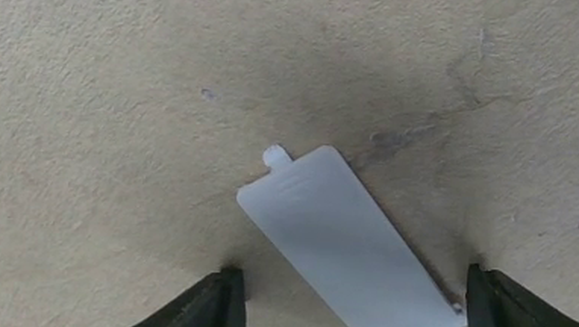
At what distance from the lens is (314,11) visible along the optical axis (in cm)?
11.5

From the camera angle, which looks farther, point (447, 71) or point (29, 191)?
point (29, 191)

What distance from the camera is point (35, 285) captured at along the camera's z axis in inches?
6.28

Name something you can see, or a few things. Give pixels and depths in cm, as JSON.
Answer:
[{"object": "small white battery cover", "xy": [352, 252], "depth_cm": 14.4}]

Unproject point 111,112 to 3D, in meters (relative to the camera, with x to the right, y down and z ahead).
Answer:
(-0.034, -0.010, 0.131)

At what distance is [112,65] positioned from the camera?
12.5cm

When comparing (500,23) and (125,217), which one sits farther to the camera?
(125,217)

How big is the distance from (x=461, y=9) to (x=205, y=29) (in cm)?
4.6

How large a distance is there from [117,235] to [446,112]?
0.249ft

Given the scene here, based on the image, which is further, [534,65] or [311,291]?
[311,291]

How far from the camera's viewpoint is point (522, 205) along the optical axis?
0.137 m

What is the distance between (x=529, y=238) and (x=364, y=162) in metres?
0.043

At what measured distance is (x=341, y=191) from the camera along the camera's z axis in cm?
13.6

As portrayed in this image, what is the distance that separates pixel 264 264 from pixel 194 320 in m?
0.047

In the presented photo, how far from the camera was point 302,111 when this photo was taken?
12.7cm

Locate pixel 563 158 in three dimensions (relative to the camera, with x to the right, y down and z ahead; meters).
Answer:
(0.056, -0.001, 0.129)

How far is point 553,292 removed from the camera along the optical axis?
0.151 meters

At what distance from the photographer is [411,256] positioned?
0.144m
